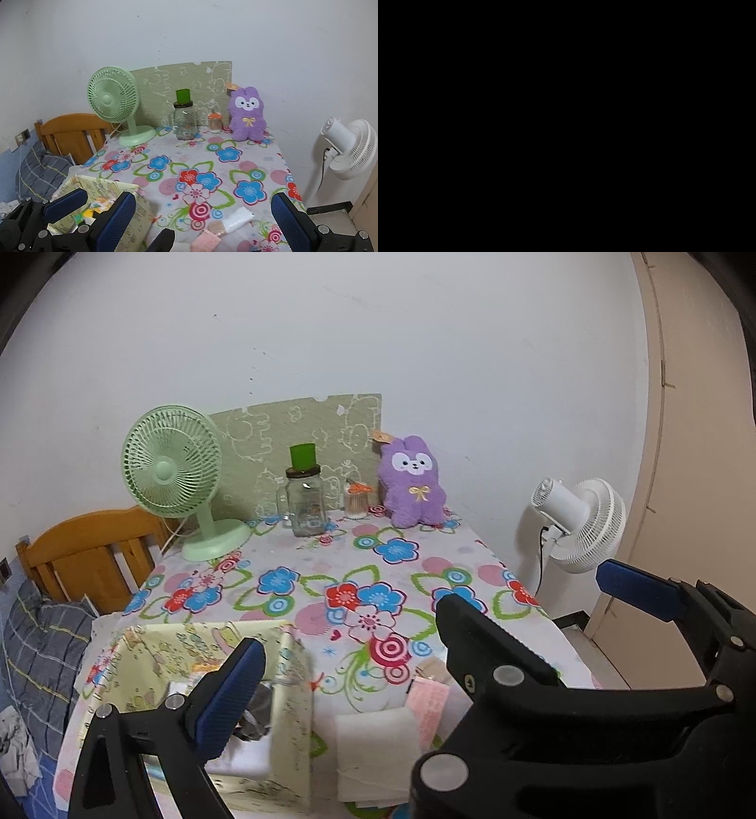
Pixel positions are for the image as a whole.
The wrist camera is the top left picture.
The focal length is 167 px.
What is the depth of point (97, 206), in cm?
25.7
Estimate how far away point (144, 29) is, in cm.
55.6
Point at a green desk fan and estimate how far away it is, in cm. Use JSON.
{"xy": [112, 102], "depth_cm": 49.7}
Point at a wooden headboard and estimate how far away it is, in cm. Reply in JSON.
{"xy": [69, 134], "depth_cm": 83.9}
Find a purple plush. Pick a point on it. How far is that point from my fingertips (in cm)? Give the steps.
Where the fingertips would meet: pixel (204, 192), depth ≈ 12.9 cm
Purple plush: pixel (248, 115), depth ≈ 57.8 cm
Forward = object depth − fingertip depth = 57.8 − 12.9 = 44.9 cm
Right of the fingertips ≈ 16.0 cm
Down from the fingertips ≈ -14.7 cm
Total distance = √(forward² + right² + down²) = √(44.9² + 16.0² + (-14.7)²) = 49.9 cm
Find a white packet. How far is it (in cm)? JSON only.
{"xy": [238, 218], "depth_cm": 29.6}
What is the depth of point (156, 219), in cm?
32.4
